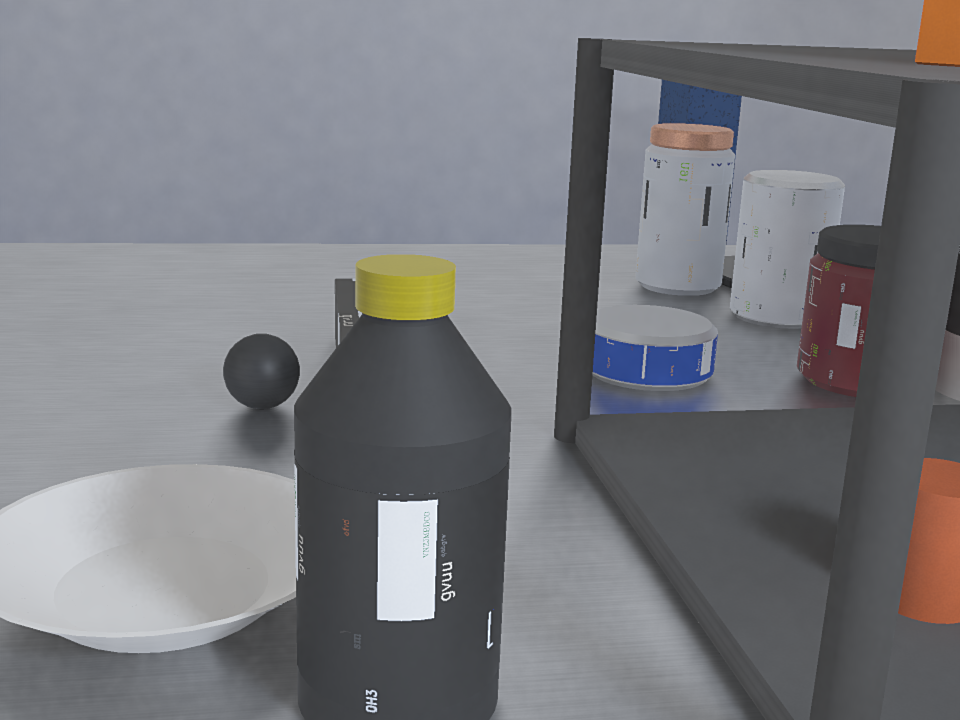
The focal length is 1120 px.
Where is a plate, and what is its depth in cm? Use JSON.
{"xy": [149, 556], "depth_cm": 45.8}
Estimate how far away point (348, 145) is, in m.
3.540
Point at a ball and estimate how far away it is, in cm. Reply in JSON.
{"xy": [261, 371], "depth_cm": 61.5}
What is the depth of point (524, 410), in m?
0.653
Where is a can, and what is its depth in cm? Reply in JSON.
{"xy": [780, 242], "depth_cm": 82.6}
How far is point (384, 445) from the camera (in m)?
0.319
